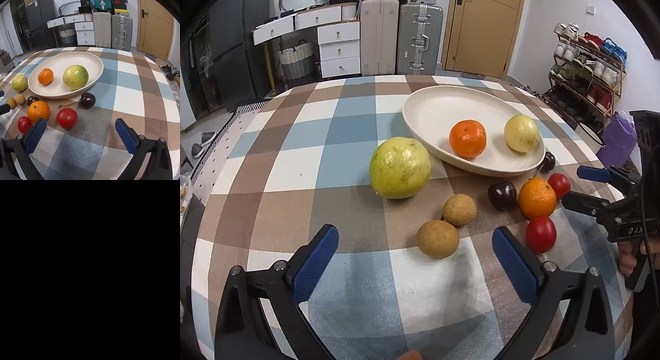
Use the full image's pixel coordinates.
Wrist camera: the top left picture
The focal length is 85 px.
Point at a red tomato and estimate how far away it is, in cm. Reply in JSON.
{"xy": [67, 118], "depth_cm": 11.4}
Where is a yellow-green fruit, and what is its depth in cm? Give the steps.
Location: (75, 77)
Edges: (66, 86), (85, 68)
Size in the image = sqrt((85 - 66)**2 + (86 - 68)**2) = 26 px
True size ~ 4.8 cm
Distance from the camera = focal length * true size / size in the image = 85 * 4.8 / 26 = 15.7 cm
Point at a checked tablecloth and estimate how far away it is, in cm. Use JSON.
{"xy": [129, 77], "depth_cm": 19.3}
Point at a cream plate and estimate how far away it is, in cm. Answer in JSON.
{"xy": [62, 61], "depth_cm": 27.1}
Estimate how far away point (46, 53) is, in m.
0.381
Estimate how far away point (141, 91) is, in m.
0.160
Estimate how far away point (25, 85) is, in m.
0.194
